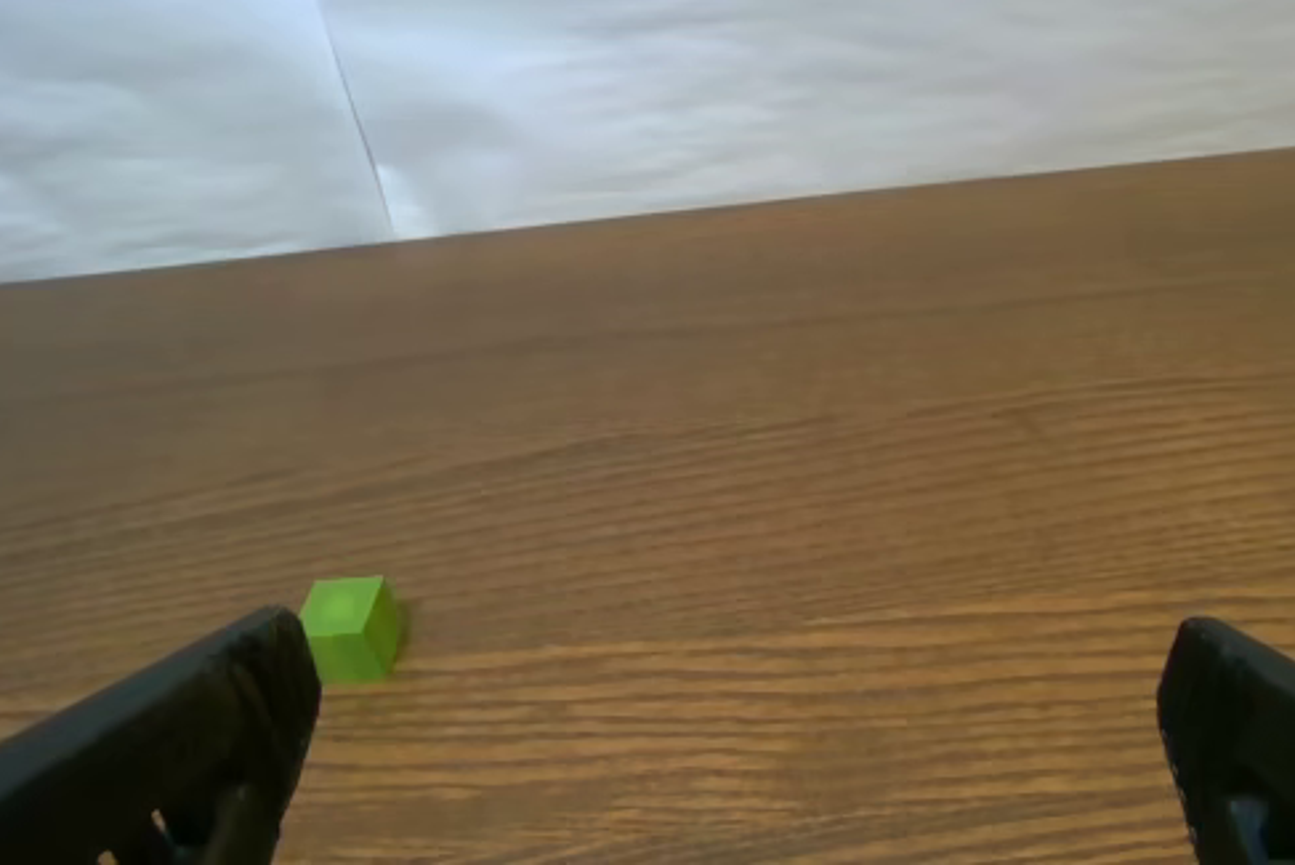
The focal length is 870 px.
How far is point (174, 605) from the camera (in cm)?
34.8
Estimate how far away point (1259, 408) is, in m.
0.384
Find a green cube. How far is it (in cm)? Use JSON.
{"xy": [349, 613], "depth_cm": 30.0}
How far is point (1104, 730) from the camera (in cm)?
26.6
